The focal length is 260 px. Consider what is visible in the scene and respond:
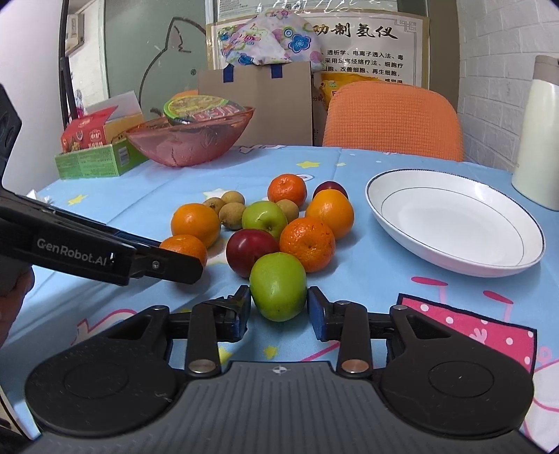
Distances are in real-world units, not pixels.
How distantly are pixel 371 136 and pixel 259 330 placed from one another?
1.761 ft

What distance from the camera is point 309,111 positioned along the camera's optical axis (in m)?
0.821

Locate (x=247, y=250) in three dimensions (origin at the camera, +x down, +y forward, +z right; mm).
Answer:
(16, 179, -23)

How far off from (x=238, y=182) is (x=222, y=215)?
126 millimetres

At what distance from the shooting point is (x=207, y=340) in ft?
0.224

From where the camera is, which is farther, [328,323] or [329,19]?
[329,19]

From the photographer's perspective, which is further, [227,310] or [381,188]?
[381,188]

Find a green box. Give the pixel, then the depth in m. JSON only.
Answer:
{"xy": [97, 161], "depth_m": 0.440}

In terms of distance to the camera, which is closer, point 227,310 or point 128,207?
point 227,310

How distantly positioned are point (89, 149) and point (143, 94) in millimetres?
1049

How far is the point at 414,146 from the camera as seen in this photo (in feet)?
1.746

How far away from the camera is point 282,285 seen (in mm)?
127

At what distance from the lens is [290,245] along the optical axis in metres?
0.184

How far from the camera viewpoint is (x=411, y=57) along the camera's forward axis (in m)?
0.771

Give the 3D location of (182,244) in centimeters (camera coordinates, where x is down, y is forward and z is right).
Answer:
(1.1, 17.4, -6.9)

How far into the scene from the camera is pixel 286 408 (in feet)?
0.143

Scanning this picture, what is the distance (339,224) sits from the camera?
0.679ft

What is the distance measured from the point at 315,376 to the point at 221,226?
219 mm
